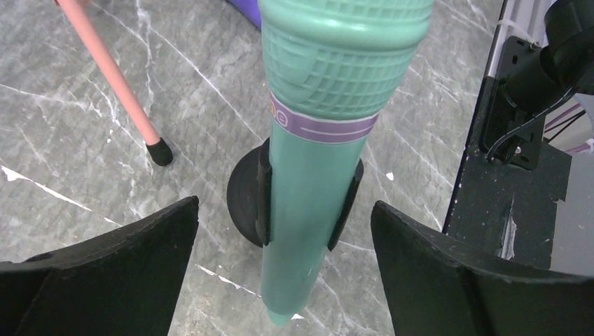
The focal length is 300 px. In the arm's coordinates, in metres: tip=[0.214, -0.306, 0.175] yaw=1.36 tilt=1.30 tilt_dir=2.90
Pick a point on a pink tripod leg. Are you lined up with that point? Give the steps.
Pink tripod leg: at (160, 150)
Spot straight below the gripper: (283, 205)
Gap right in the picture ≈ -0.116 m
Gap up in the picture ≈ 0.091 m
Picture right, in the arm's axes = (cos(yaw), sin(yaw)) = (cos(1.36), sin(1.36)) = (0.209, 0.978)
Picture up, in the arm's axes = (-sin(yaw), cos(yaw)) = (-0.978, 0.209)
Move = gap right · picture right + gap up · picture up = -0.116 · (0.209, 0.978) + 0.091 · (-0.978, 0.209) = (-0.113, -0.094) m
Target = tip + move = (0.214, -0.306) + (-0.113, -0.094) = (0.101, -0.400) m
Length of the move = √((-0.113)² + (-0.094)²) = 0.147 m
Lined up (within 0.02 m)? 0.147 ≥ 0.02, so no
